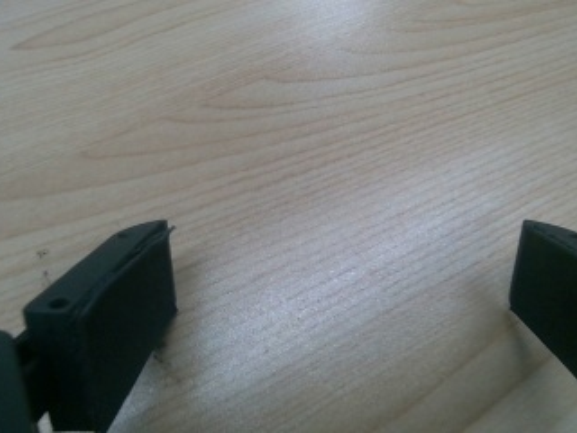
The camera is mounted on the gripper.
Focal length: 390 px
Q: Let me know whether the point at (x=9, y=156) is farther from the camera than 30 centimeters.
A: no
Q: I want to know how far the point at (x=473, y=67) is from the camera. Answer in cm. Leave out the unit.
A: 13.6
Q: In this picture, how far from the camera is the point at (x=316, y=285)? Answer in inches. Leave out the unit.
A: 4.1
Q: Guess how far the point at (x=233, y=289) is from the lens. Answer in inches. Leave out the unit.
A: 4.0
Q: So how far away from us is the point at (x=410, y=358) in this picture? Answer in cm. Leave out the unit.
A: 9.5
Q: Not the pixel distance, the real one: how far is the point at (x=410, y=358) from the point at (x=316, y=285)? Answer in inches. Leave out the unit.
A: 1.1
